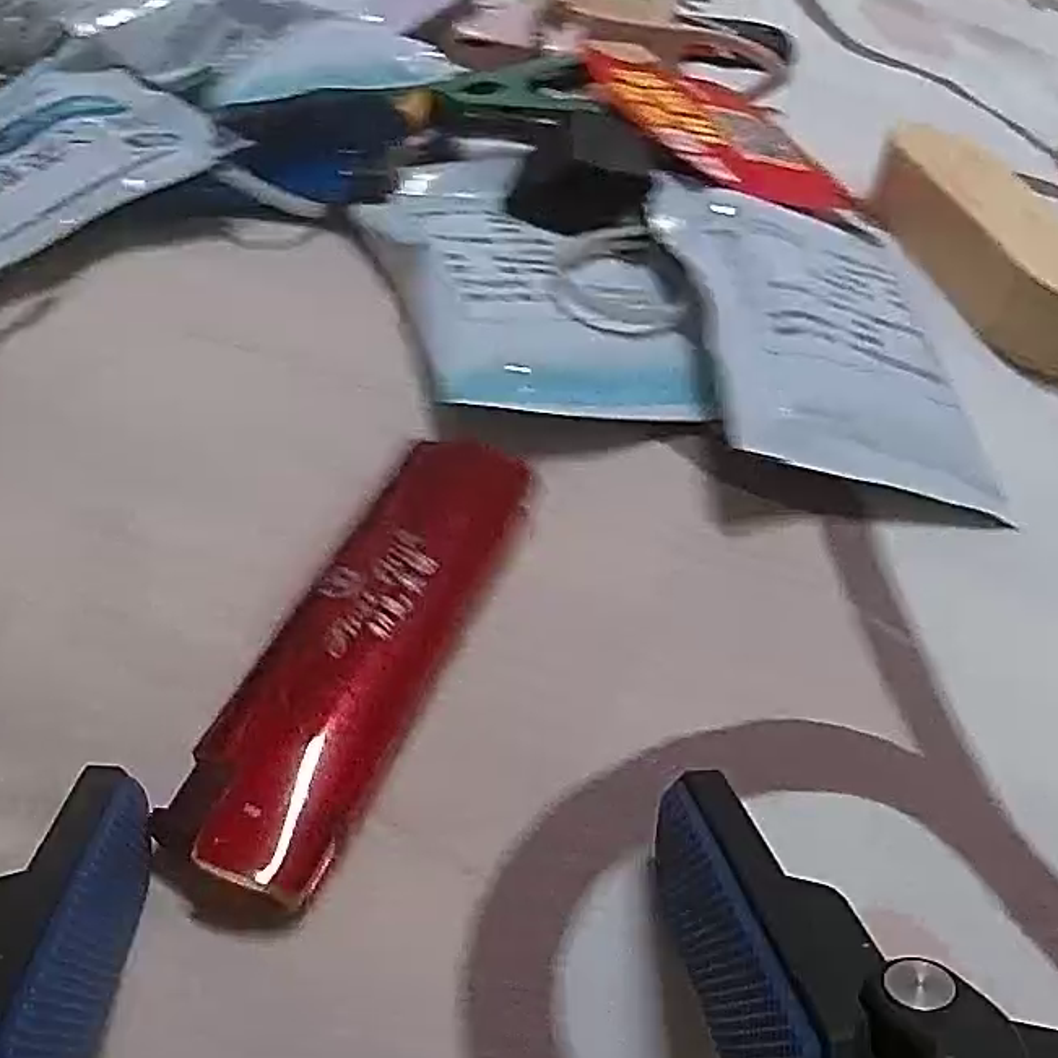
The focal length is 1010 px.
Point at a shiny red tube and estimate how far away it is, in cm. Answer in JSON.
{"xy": [369, 659], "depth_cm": 13.2}
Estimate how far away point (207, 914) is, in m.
0.113
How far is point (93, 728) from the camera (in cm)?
12.8
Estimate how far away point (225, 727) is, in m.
0.126
